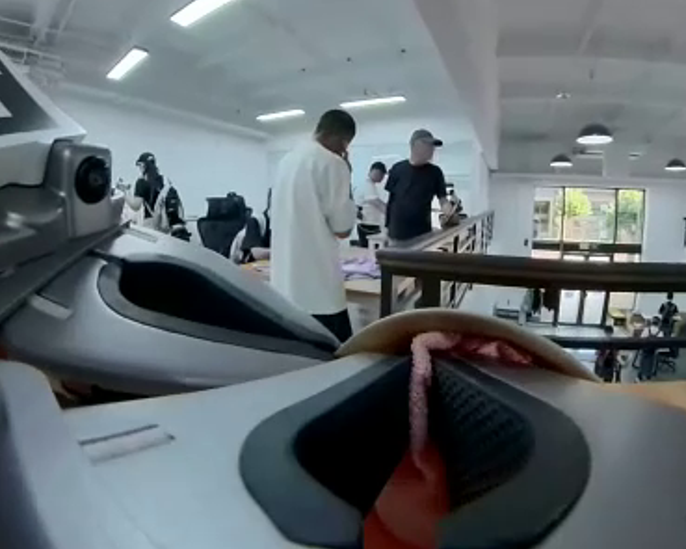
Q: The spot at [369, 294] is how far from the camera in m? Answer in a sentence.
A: From the lens, the spot at [369, 294] is about 1.32m away.
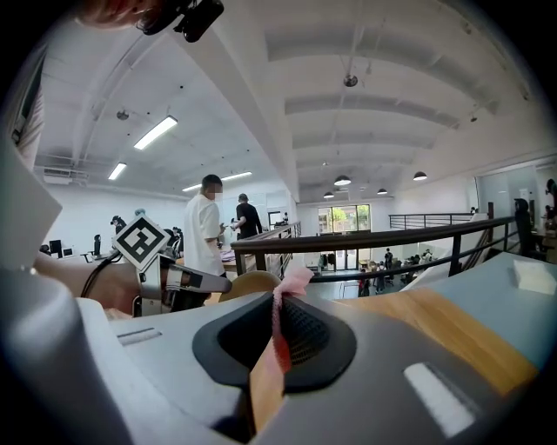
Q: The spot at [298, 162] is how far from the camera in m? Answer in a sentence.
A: From the lens, the spot at [298, 162] is about 5.36m away.
